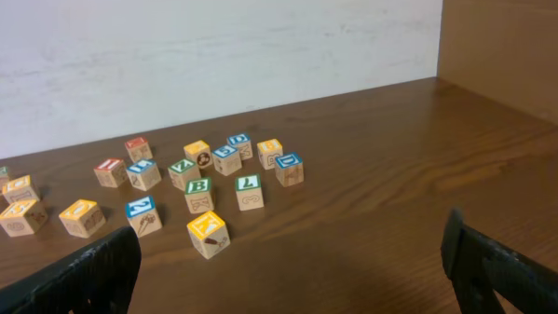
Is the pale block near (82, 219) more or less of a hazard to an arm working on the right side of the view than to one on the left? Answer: less
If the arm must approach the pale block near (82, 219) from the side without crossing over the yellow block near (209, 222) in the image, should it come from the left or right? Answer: left
